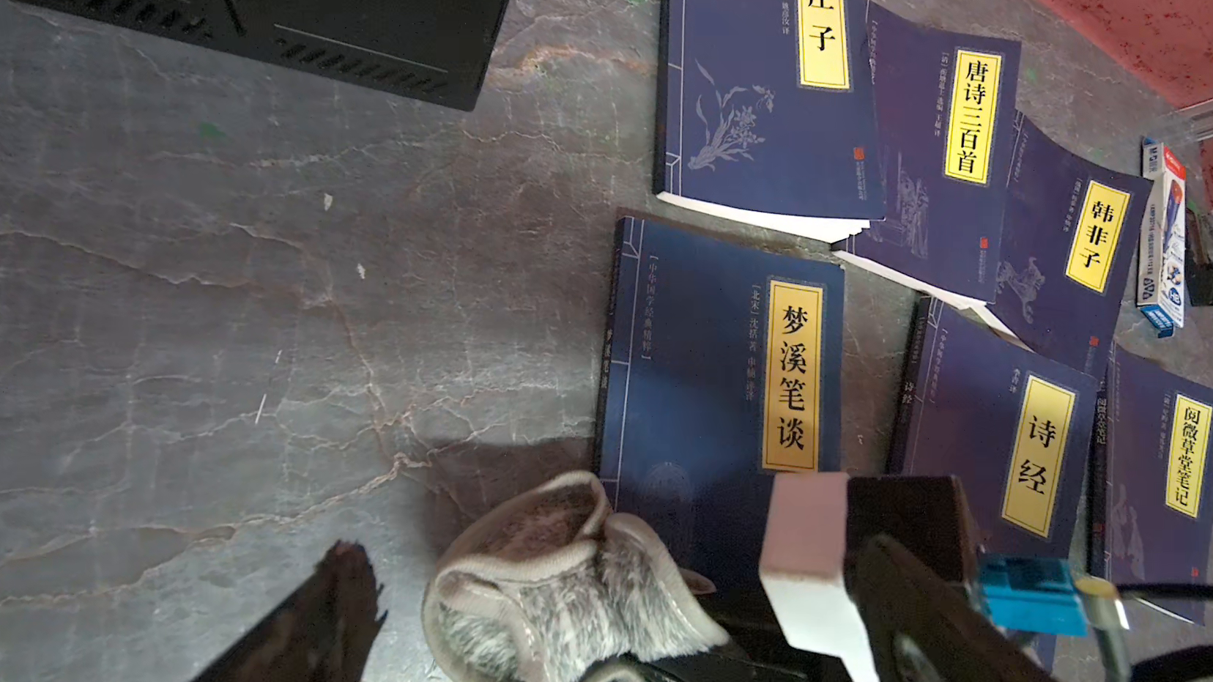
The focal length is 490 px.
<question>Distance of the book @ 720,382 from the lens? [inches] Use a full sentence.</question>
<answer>Seen from the camera, the book @ 720,382 lies at a depth of 10.0 inches.</answer>
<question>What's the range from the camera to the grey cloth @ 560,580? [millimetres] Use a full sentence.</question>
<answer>The range from the camera to the grey cloth @ 560,580 is 172 millimetres.</answer>
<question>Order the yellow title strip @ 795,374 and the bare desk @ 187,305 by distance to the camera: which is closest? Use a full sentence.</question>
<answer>Checking the yellow title strip @ 795,374 against the bare desk @ 187,305, the one with less depth is the bare desk.</answer>
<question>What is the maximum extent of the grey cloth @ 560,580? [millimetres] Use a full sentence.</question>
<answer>Based on the photo, the length of the grey cloth @ 560,580 is estimated at 89 millimetres.</answer>
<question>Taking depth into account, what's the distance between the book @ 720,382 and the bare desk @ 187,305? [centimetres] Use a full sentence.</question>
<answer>From the book @ 720,382 to the bare desk @ 187,305 it is 22.4 centimetres.</answer>
